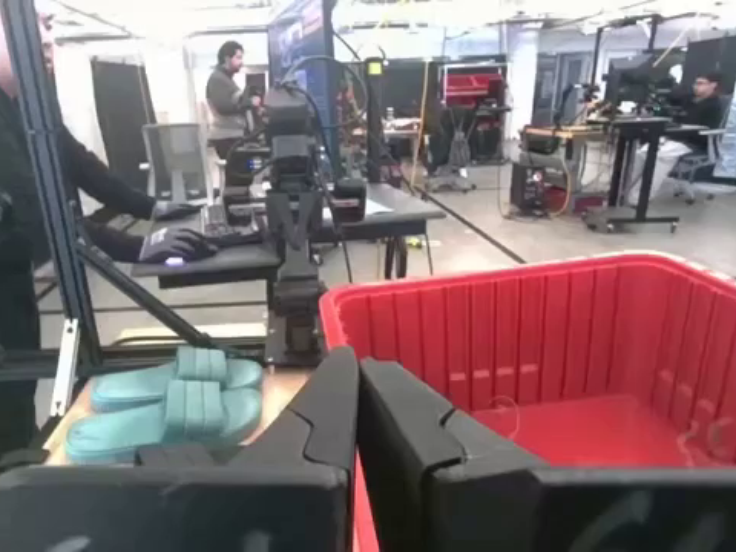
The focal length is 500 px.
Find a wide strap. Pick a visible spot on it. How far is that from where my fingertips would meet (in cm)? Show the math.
Where the fingertips would meet: at (354, 363), depth ≈ 10.9 cm
Wide strap: at (193, 399), depth ≈ 66.7 cm
Ahead = object depth - fingertip depth = 66.7 - 10.9 = 55.8 cm
Right of the fingertips ≈ -16.1 cm
Down from the fingertips ≈ 14.4 cm
Total distance = √(ahead² + right² + down²) = √(55.8² + (-16.1)² + 14.4²) = 59.8 cm
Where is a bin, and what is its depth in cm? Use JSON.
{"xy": [614, 354], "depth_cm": 65.8}
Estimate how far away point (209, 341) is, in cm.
83.7
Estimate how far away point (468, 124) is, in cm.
559.1
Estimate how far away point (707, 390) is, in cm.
55.1
